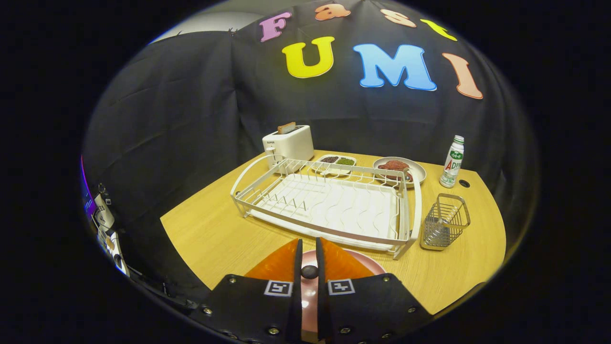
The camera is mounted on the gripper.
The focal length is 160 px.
### depth of point (354, 64)
Answer in cm. Round it. Just the number.
50

### Distance from camera to point (249, 105) minus distance to point (313, 168): what is it in cm? Round it. Just the number.
25

### Is point (420, 127) or is point (332, 136) the farther one from the camera?
point (332, 136)

### depth of point (354, 174)
Answer in cm. Round it. Just the number.
53

### What's the camera's distance to the white toaster seen at (289, 142) in cm? Round it. Just the number.
53

### Not the pixel distance, the real one: how far is point (354, 174) from the white toaster seen at (289, 142) in cm? Round it. Just the number.
26

